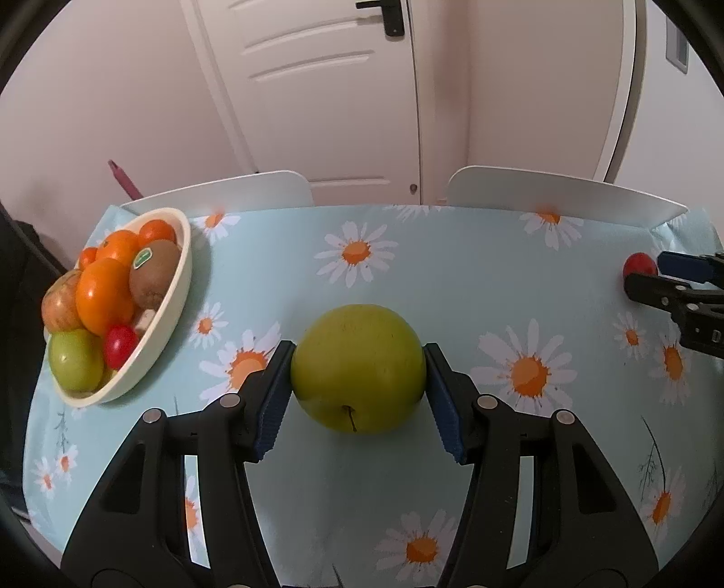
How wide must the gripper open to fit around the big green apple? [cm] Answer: 4.9 cm.
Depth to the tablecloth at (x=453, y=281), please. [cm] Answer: 16.0 cm.
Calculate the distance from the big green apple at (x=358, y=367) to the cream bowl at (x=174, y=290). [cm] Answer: 13.1 cm.
